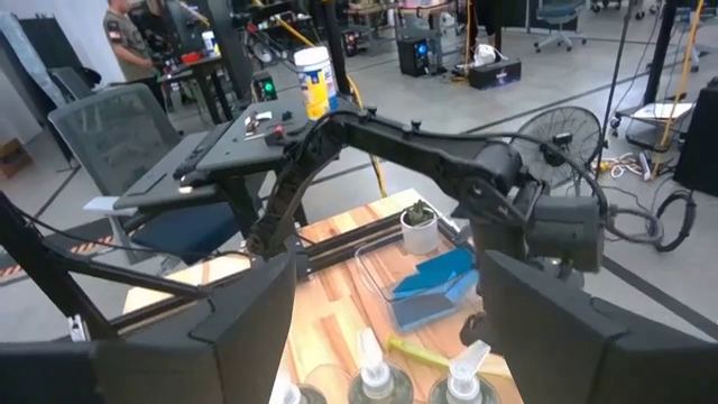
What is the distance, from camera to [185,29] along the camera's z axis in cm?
346.9

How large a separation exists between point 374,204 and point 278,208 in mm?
400

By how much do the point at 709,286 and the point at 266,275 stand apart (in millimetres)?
2161

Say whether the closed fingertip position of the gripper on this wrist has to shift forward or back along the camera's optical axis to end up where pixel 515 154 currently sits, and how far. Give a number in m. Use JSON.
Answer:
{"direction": "forward", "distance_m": 0.286}

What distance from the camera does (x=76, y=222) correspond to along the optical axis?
324.9 centimetres

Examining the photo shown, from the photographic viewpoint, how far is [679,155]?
2272 millimetres

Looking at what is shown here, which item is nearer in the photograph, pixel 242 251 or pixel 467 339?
pixel 467 339

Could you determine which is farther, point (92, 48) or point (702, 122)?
point (92, 48)

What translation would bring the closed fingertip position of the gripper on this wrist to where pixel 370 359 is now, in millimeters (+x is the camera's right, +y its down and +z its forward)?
(2, 118, 211)

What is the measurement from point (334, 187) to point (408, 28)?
3.580m

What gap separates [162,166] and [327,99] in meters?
0.671

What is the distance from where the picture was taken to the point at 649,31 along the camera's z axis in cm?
467.5

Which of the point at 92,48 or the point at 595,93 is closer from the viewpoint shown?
the point at 595,93

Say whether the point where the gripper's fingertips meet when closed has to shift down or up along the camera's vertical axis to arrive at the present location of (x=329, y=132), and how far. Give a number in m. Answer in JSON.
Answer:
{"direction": "up", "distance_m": 0.110}

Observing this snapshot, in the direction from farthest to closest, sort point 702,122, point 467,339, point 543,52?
point 543,52 → point 702,122 → point 467,339

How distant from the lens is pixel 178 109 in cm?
496.2

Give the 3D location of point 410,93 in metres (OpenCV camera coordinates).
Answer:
(0.698, -1.436, 4.710)

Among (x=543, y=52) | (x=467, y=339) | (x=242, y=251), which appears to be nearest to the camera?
(x=467, y=339)

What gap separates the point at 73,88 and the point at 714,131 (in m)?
4.910

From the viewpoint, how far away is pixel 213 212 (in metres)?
1.792

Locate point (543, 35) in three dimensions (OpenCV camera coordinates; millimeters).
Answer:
(2879, -2598, 5532)

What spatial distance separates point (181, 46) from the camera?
11.348ft

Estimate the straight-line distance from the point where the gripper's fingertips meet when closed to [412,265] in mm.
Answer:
673

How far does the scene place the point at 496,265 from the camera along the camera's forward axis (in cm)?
9.6

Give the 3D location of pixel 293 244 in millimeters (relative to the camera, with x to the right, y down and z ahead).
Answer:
(-146, 92, 843)

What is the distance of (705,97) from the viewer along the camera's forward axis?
186.0cm

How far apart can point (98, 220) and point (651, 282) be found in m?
3.953
